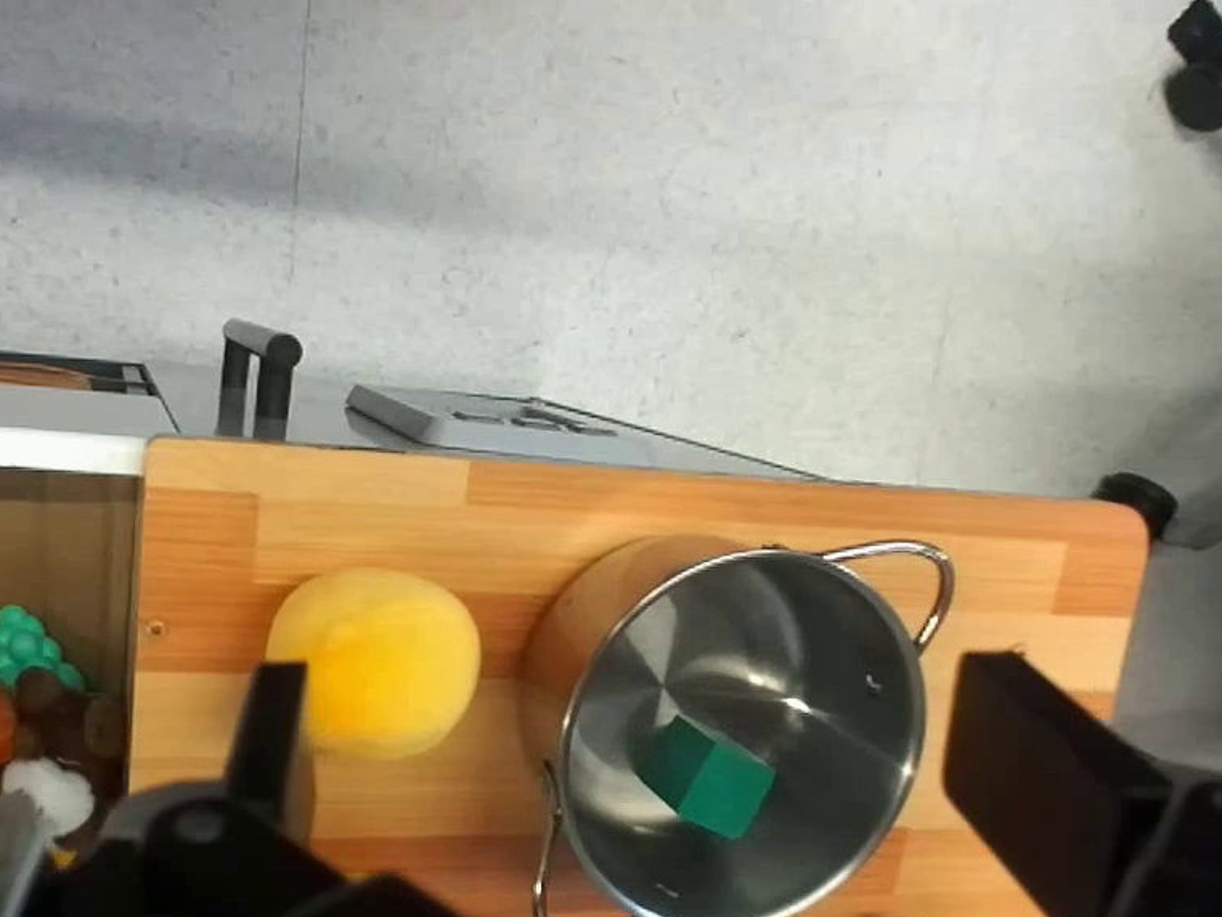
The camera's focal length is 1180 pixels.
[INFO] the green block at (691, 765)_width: 3.1 cm
